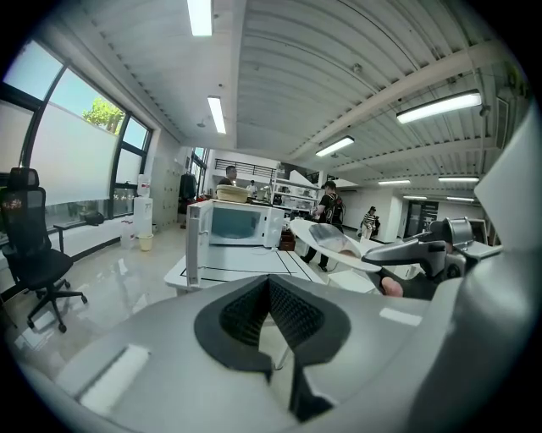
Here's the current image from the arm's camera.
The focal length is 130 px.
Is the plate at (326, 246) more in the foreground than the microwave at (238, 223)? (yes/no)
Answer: Yes
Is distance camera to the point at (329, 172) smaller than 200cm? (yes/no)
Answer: No
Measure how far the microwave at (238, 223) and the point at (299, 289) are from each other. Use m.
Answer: I'd say 0.700m.
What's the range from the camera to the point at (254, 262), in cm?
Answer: 57.2cm from the camera.
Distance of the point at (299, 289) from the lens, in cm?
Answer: 7.8cm, roughly.
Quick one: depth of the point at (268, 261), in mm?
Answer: I'd say 605mm.
